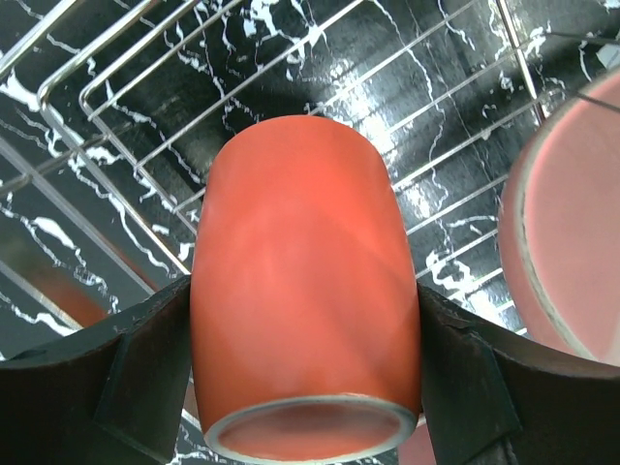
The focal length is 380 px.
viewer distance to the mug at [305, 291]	9 centimetres
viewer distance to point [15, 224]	23 centimetres
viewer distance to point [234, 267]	10 centimetres
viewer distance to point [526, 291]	16 centimetres
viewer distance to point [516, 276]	16 centimetres
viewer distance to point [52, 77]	20 centimetres
